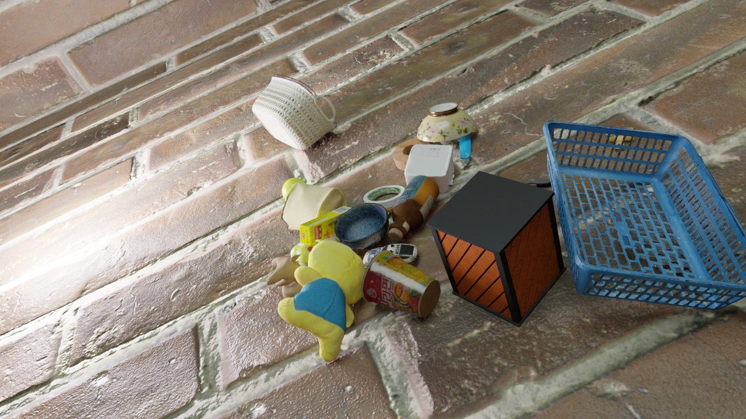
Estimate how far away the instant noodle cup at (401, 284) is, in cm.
93.3
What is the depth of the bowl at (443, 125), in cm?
128.8
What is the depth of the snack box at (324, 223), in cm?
112.8
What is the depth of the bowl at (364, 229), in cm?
110.3
